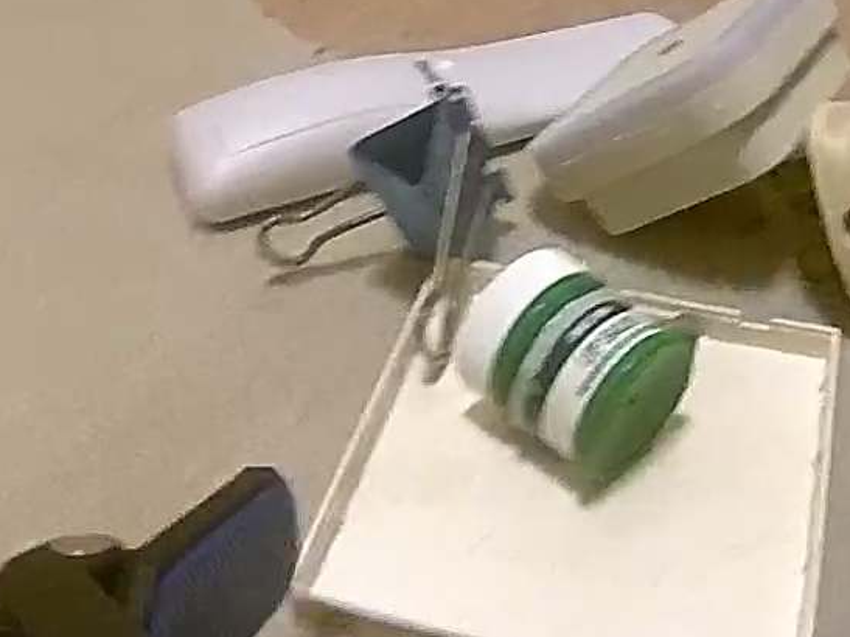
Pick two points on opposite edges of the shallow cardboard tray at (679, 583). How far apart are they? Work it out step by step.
Actual span ≈ 8.9 cm
Opposite edges: (351, 440), (822, 531)
Span in the image = √((822 − 351)² + (531 − 440)²) = 480 px
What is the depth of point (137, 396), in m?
0.219
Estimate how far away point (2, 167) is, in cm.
27.3
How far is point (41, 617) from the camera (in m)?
0.081
